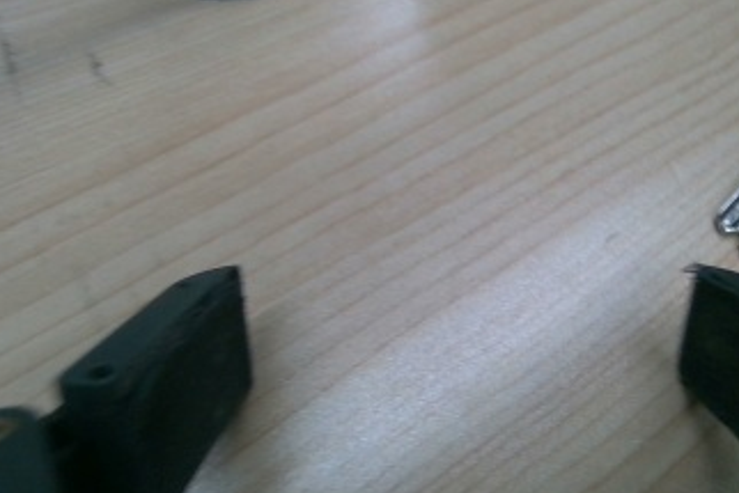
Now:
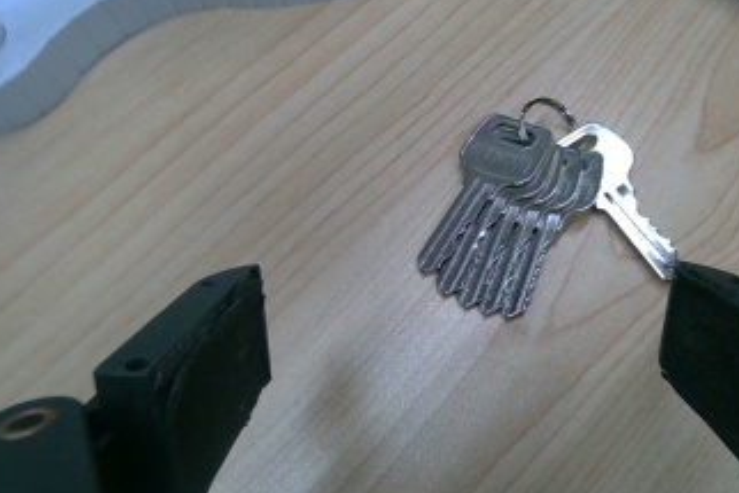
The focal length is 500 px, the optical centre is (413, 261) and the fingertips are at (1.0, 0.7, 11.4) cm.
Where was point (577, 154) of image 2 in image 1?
out of view
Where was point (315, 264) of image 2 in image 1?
[586, 199]
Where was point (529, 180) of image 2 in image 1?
out of view
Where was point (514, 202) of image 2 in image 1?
out of view
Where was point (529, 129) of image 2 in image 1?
out of view
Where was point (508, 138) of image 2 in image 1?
out of view
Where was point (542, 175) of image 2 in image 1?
out of view
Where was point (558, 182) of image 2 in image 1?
out of view
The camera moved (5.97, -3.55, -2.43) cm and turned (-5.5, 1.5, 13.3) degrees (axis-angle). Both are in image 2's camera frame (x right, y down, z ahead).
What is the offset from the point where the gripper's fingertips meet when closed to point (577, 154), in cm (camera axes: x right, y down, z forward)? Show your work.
In image 1: out of view, so can't triangulate
Depth ≈ 13.8 cm
Right of the camera = (x - centre x) * depth / focal length = (577 - 413) * 13.8 / 500 = 4.5 cm
Down from the camera = (y - centre y) * depth / focal length = (154 - 261) * 13.8 / 500 = -3.0 cm
From the fingertips = (right, down, depth) - fingertips = (4.5, -3.0, 13.8) - (1.0, 0.7, 11.4) = (3.5, -3.7, 2.4) cm
Between the fingers? no
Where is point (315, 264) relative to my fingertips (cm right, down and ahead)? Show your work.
In image 1: (586, 199)
Lens distortion: small
With the camera's turn undone = (586, 199) rotated by (5.5, -1.5, -13.3) degrees = (550, 113)
Disparity in x = 550 - 315 = 235 px
Pixels from centre = 550 - 413 = 137 px
Depth = (focal length * move right - pixels from centre * move ahead) / disparity = (500 * 5.97 - 137 * (-2.43)) / 235 = (2985 - (-332.91)) / 235 = 3317.91 / 235 = 14.1 cm
Right of the camera = (x - centre x) * depth / focal length = (315 - 413) * 14.1 / 500 = -2.8 cm
Down from the camera = (y - centre y) * depth / focal length = (264 - 261) * 14.1 / 500 = 0.1 cm
From the fingertips = (right, down, depth) - fingertips = (-2.8, 0.1, 14.1) - (1.0, 0.7, 11.4) = (-3.8, -0.6, 2.7) cm
Between the fingers? no
